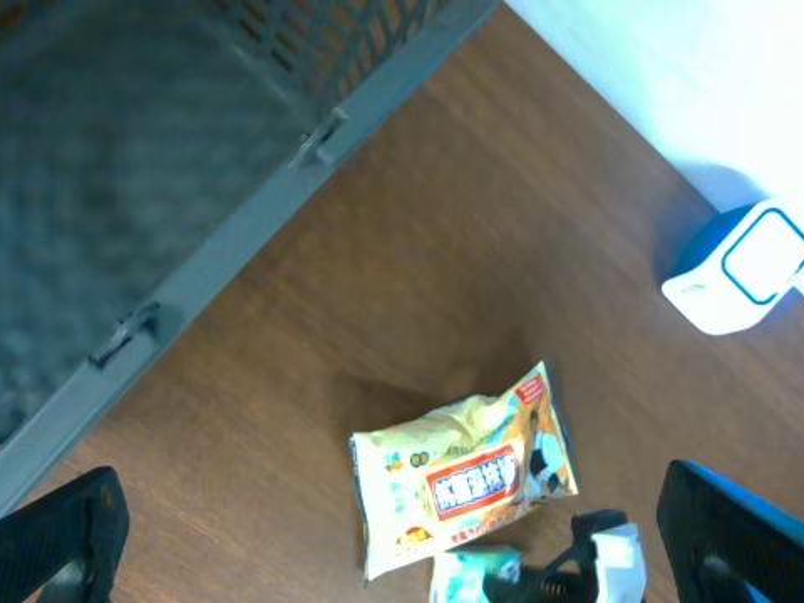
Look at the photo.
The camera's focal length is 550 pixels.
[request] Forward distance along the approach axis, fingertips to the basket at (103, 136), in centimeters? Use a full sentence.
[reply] The approach depth from the fingertips to the basket at (103, 136) is about 37.1 centimeters.
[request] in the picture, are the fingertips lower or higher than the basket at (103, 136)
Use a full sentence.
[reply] The fingertips are lower in the picture.
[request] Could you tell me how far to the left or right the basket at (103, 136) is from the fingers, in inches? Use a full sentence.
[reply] I need to move sideways to line up with the basket at (103, 136), and the move is 9.2 inches to the left.
